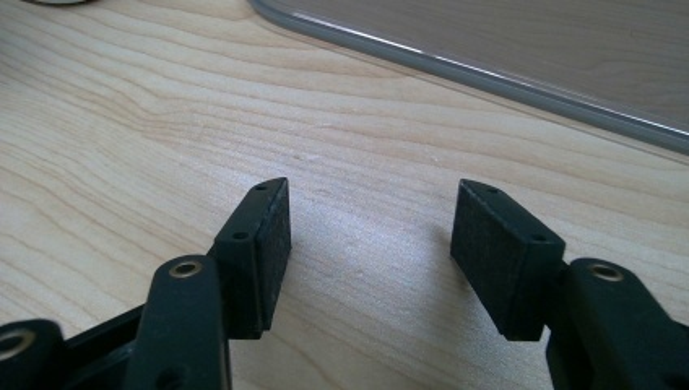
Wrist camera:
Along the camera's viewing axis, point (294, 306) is 99 mm out.
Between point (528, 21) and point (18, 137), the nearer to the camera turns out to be point (18, 137).
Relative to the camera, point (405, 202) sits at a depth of 116 mm.
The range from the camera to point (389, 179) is 120 mm.
